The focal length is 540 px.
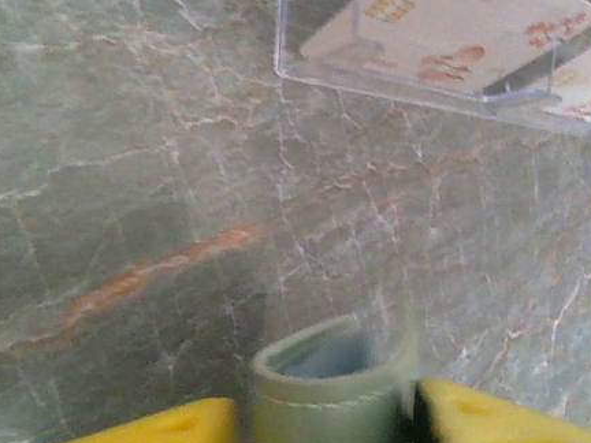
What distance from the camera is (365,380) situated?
8.5cm

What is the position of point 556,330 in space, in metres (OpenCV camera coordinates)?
(0.138, 0.058, 0.280)

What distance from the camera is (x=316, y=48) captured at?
153 millimetres

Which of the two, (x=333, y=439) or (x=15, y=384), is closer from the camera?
(x=333, y=439)

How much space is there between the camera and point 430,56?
0.17 m

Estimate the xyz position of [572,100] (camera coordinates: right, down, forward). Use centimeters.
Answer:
(11.9, -5.2, 22.5)

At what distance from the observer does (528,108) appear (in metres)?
0.21

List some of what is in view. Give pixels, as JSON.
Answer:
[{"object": "clear acrylic tiered stand", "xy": [296, 49]}]

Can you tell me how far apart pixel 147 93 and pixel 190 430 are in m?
0.08

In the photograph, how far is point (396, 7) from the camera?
0.14 metres

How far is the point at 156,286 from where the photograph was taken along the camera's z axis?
0.14 m

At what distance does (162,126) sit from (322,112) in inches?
2.06

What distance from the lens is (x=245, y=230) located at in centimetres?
15.3

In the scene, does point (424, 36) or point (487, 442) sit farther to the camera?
point (424, 36)

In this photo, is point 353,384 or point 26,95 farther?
point 26,95

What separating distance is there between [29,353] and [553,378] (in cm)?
26.2

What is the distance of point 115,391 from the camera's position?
13.5cm

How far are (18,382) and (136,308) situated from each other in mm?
29
